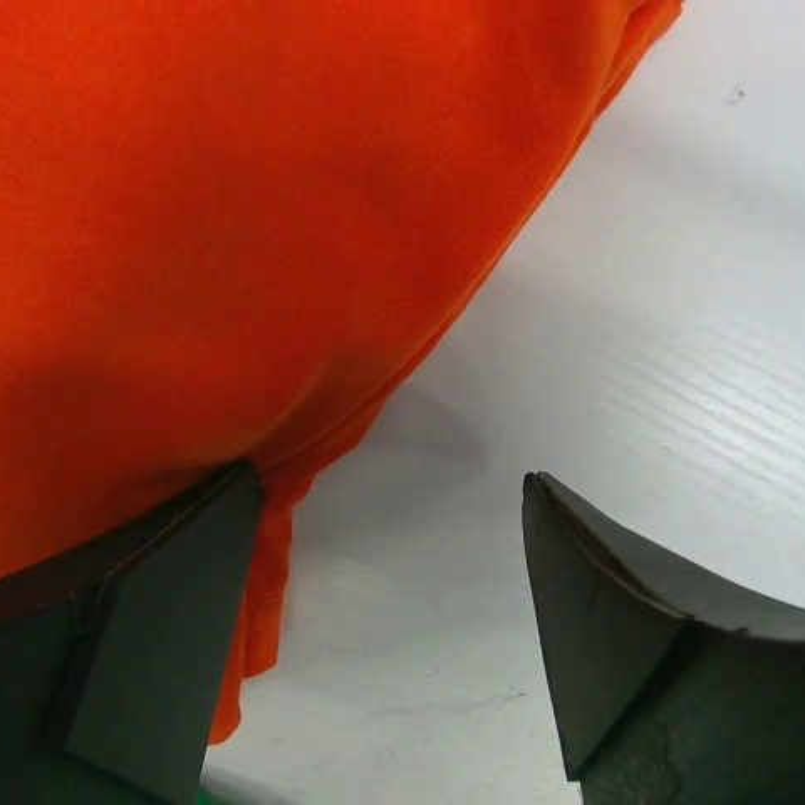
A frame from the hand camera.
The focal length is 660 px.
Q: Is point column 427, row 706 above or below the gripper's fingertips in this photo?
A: Below.
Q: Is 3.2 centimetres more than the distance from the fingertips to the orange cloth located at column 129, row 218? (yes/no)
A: No.
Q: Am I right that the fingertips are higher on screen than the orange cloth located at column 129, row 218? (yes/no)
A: No.
